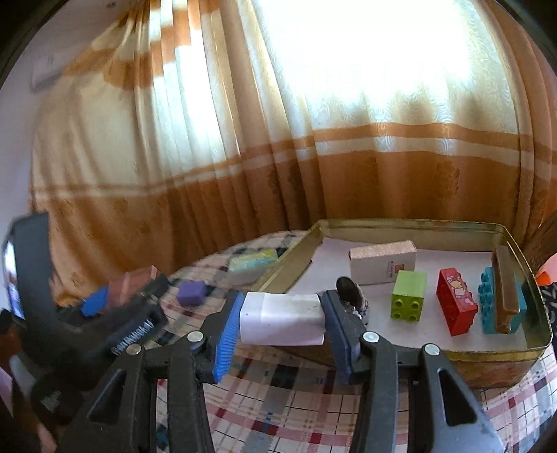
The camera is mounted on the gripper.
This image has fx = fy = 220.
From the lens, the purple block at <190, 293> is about 11.1 inches away.
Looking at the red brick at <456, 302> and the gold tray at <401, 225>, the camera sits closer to the red brick.
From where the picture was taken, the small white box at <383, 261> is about 8.3 inches away.
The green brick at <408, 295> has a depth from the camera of 6.2 inches.
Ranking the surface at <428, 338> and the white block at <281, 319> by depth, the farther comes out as the surface at <428, 338>.
